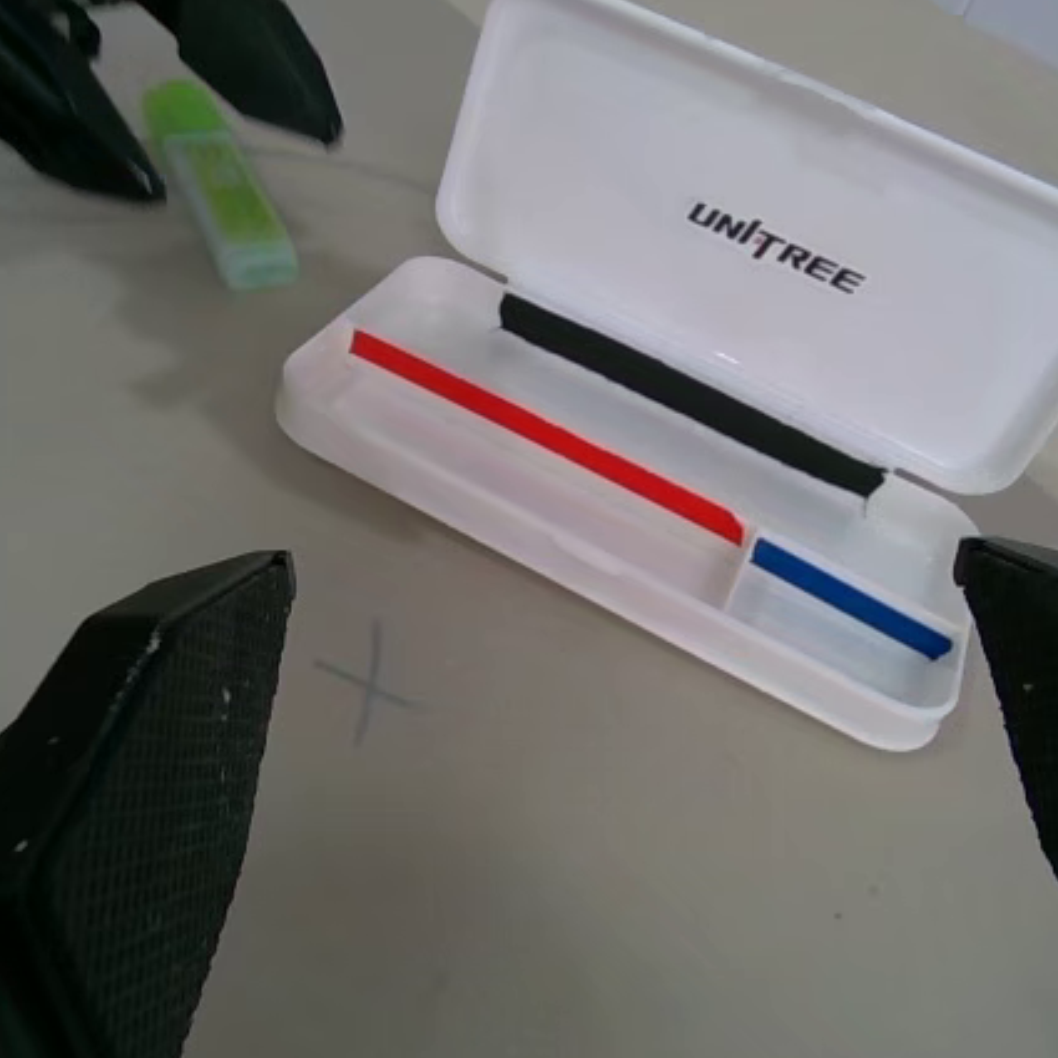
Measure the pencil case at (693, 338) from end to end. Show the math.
Physical span ≈ 20.8 cm
Edge pixels: (436, 215), (1004, 487)
Apparent span = √((1004 - 436)² + (487 - 215)²) = 630 px
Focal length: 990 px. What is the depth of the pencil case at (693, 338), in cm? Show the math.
Depth = focal length · physical span / apparent span = 990 · 20.8 / 630 = 32.7 cm
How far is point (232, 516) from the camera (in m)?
0.262
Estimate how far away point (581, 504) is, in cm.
28.5
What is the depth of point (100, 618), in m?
0.076
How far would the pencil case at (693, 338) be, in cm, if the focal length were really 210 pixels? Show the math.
Depth = focal length · physical span / apparent span = 210 · 20.8 / 630 = 6.9 cm
